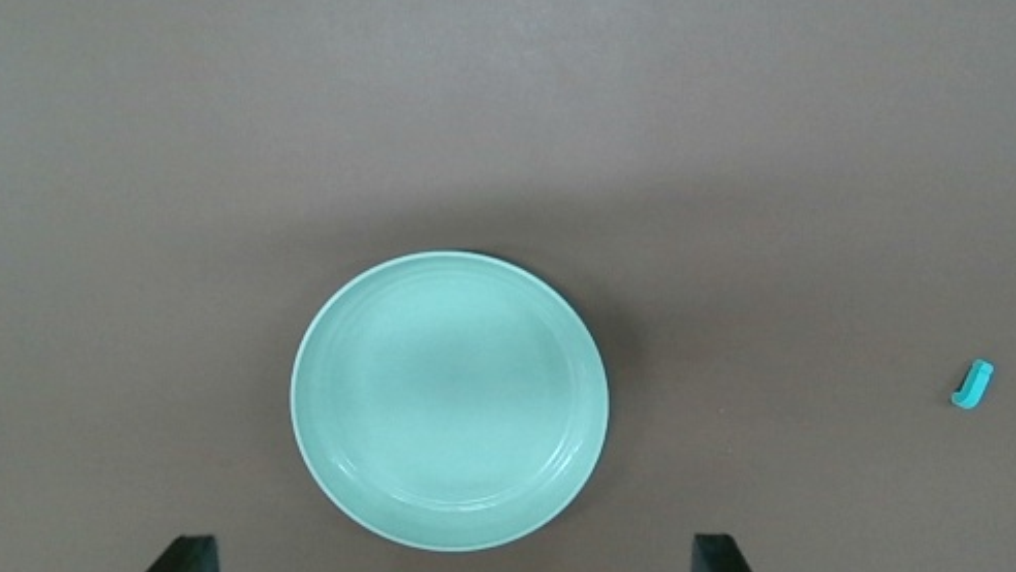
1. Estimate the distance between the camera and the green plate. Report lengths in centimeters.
The green plate sits about 51.7 cm away.
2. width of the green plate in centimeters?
Approximately 19.7 cm.
